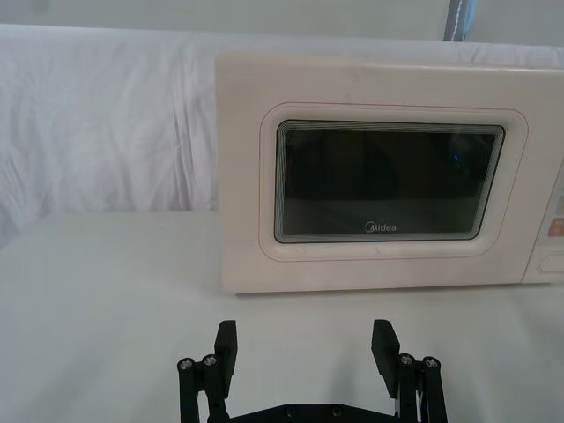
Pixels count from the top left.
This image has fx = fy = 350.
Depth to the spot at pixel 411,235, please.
The camera is 378 mm from the spot at pixel 411,235.
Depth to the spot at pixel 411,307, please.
The camera is 383 mm from the spot at pixel 411,307.
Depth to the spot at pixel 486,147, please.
The camera is 345 mm from the spot at pixel 486,147.
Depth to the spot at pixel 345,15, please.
The camera is 828 mm from the spot at pixel 345,15.
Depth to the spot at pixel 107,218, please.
The camera is 595 mm from the spot at pixel 107,218.
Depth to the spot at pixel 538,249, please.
The camera is 396 mm from the spot at pixel 538,249.
